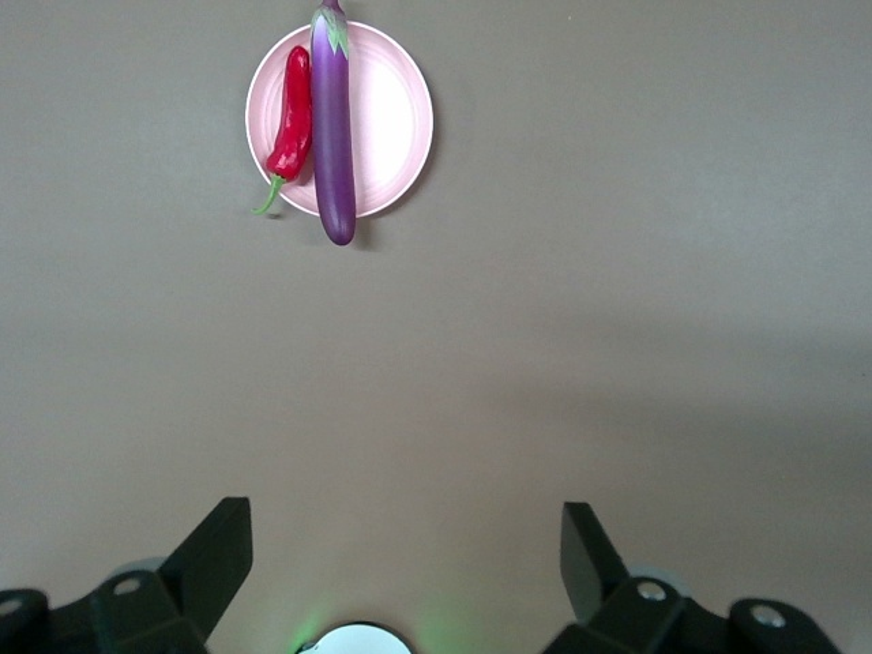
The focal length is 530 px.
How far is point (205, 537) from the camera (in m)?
0.12
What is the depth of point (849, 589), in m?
0.65
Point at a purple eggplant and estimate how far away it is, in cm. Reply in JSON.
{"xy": [334, 130], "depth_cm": 52.5}
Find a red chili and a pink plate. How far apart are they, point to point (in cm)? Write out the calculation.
Red chili: pixel (289, 130), depth ~ 53.9 cm
Pink plate: pixel (388, 123), depth ~ 56.2 cm
Offset in the image plane ~ 10.1 cm
Depth offset = 56.2 - 53.9 = 2.3 cm
Total distance = sqrt(offset in the image plane**2 + depth offset**2) = sqrt(10.1**2 + 2.3**2) = 10.4 cm
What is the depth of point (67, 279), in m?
0.62
